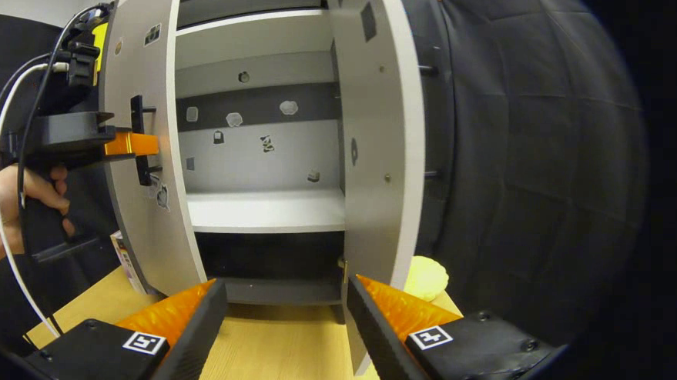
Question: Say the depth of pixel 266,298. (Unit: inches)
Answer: 20.9 in

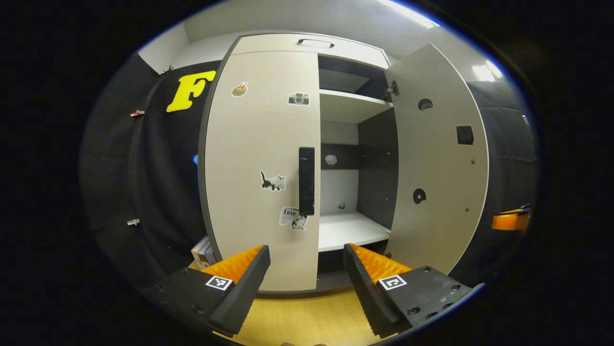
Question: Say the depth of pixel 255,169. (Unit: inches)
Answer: 12.0 in

